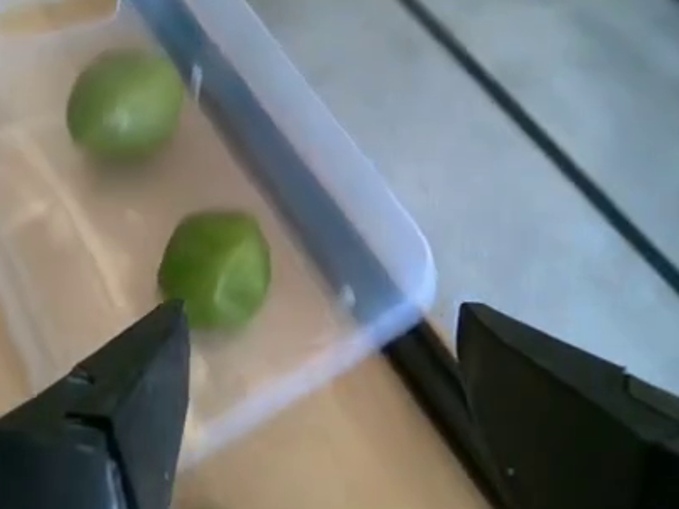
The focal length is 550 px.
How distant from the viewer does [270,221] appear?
0.276 m

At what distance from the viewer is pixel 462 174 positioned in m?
1.409

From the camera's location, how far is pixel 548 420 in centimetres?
7.9

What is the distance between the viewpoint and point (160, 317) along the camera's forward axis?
0.299 feet

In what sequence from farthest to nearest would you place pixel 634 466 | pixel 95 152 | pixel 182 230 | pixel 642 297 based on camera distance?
pixel 642 297
pixel 95 152
pixel 182 230
pixel 634 466

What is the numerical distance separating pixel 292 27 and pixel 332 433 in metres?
1.396

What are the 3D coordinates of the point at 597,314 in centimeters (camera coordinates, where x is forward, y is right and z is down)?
(135.2, 59.8, 13.9)

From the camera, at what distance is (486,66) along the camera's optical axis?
1.605 metres

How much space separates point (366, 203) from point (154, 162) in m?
0.122

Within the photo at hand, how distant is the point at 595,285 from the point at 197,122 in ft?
4.296

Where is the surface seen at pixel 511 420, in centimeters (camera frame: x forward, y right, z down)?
(8.7, 2.6, 2.5)

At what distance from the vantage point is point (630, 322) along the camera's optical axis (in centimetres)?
137.3

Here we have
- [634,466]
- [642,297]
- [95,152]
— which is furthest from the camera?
[642,297]

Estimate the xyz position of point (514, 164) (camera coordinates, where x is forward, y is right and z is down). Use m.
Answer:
(1.480, 0.452, -0.236)

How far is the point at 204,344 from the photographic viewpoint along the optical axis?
0.794 feet

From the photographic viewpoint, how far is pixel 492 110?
5.061ft

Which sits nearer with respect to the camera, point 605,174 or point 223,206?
point 223,206

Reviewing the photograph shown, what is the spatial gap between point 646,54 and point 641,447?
6.950 feet

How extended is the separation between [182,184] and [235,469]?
137mm

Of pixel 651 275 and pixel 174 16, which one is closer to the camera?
pixel 174 16

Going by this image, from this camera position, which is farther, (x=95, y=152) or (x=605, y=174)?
(x=605, y=174)

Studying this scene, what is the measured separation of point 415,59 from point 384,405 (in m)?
1.431

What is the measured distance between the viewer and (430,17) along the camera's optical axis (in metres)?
1.632
